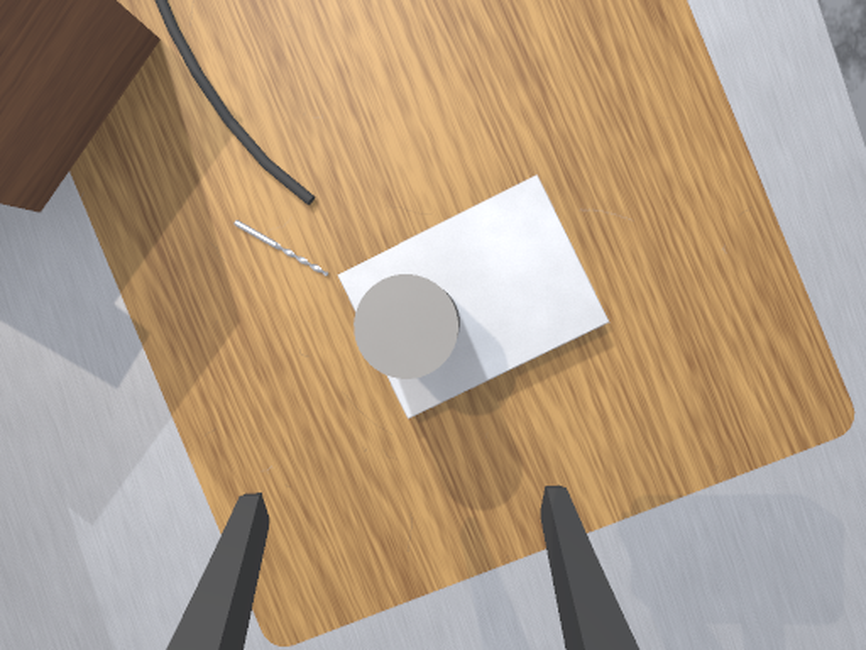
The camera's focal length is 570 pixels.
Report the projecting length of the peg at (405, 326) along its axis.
6.1 cm
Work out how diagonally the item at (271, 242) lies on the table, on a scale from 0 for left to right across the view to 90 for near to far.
29 degrees
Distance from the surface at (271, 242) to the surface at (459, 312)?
9.9 cm
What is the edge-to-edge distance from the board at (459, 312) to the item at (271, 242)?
0.7 cm
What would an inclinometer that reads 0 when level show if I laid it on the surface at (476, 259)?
0 degrees
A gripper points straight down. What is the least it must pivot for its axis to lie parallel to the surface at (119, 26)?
0 degrees
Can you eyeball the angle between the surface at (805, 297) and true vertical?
87 degrees
